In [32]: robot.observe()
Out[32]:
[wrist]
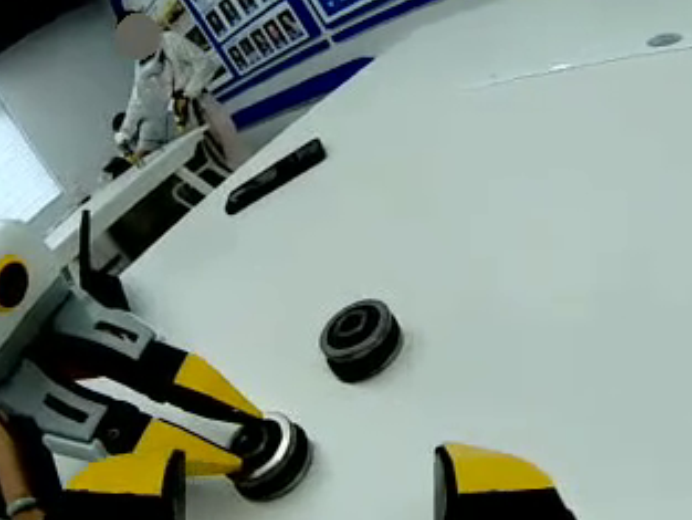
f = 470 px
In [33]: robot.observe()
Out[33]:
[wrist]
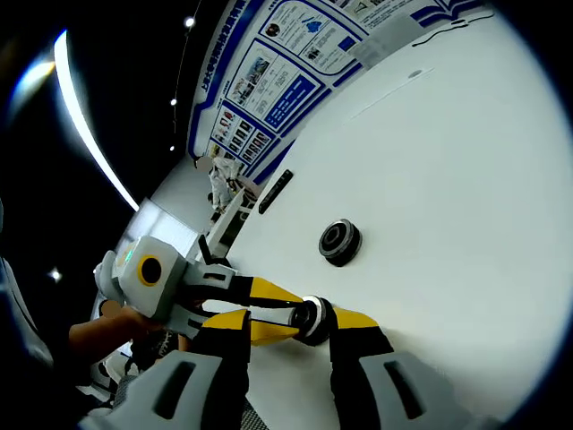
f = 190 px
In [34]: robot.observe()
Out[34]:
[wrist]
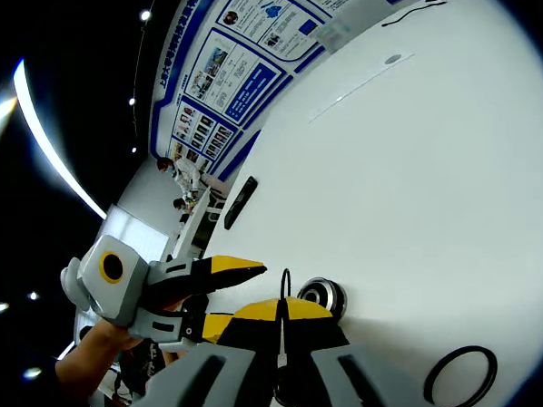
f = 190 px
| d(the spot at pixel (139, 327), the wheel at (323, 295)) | 167 mm |
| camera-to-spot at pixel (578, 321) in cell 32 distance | 193 mm |
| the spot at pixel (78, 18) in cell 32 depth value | 3619 mm |
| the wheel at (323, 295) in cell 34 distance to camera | 133 mm |
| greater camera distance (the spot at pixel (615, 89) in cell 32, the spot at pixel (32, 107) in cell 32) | the spot at pixel (32, 107) in cell 32 |
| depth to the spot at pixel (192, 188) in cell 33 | 3990 mm |
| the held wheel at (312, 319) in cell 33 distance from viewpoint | 136 mm |
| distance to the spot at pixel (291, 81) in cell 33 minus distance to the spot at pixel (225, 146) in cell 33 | -1461 mm |
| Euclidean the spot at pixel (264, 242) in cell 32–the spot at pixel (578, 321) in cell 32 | 337 mm |
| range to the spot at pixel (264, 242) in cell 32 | 469 mm |
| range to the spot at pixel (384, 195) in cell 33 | 179 mm |
